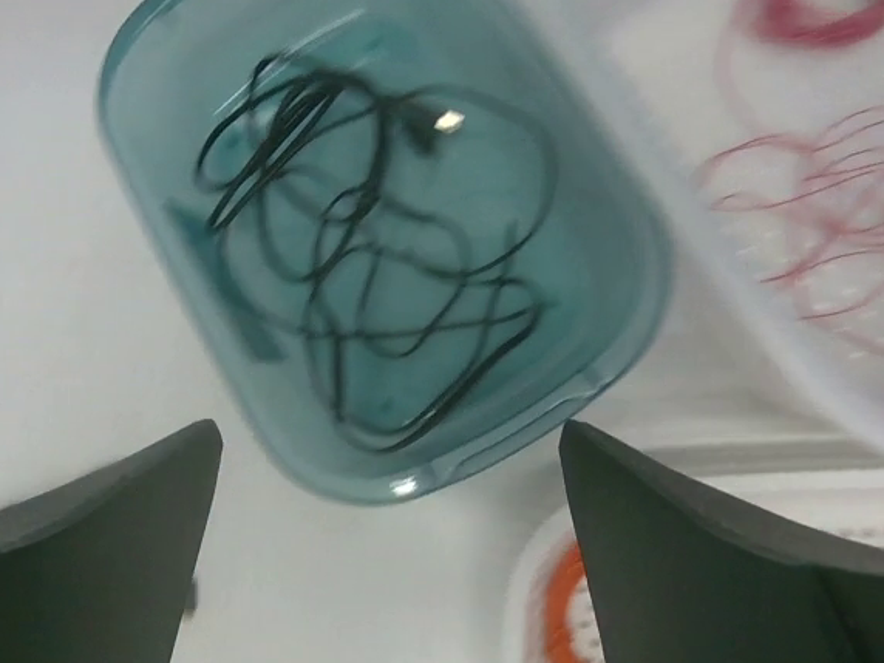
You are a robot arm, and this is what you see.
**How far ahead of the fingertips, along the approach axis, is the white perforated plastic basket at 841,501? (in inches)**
Still 3.1 inches.

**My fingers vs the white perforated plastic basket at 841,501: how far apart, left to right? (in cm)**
That's 26.3 centimeters to the right.

